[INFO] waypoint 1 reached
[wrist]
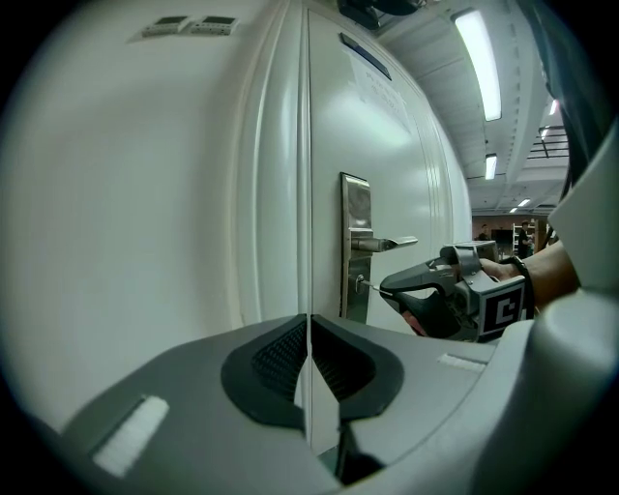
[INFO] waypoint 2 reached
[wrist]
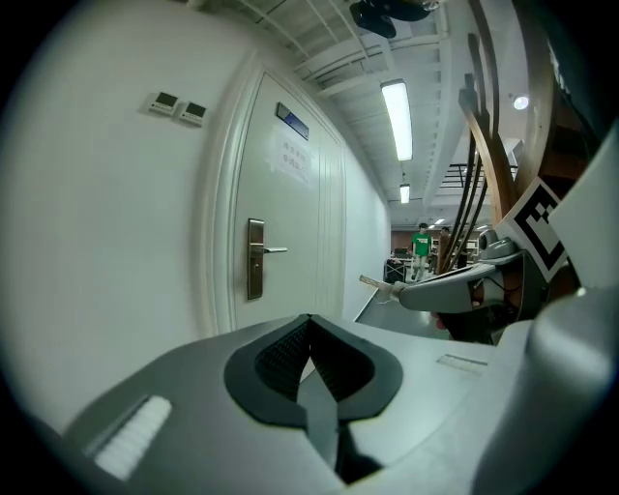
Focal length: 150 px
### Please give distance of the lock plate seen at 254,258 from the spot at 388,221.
about 4089 mm

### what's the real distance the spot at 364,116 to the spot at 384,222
about 2402 mm

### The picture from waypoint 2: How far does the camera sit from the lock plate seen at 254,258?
about 557 mm

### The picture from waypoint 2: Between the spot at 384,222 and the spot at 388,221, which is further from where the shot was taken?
the spot at 388,221

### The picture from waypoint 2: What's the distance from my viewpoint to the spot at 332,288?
about 1125 mm

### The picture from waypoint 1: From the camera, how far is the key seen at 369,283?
about 267 mm

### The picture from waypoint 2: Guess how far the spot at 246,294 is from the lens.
about 535 mm

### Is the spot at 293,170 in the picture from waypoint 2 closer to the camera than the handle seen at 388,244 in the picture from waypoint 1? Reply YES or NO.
NO

